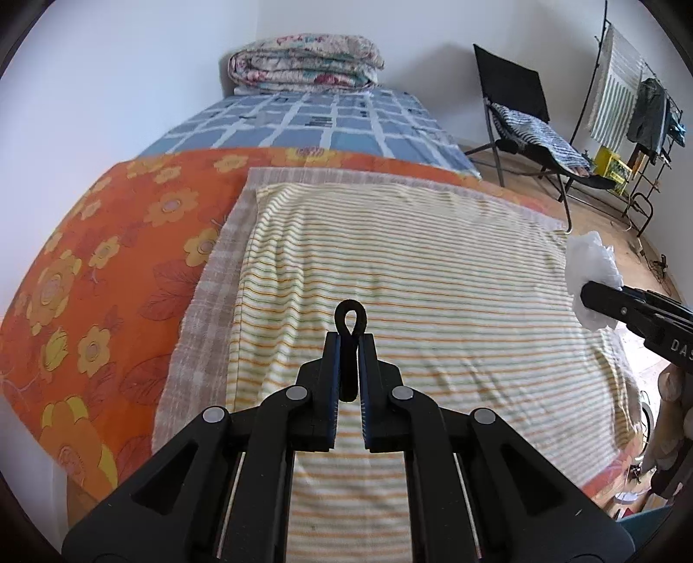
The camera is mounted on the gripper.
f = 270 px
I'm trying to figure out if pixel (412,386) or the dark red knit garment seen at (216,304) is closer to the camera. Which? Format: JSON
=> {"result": null}
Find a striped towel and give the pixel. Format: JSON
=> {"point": [412, 269]}
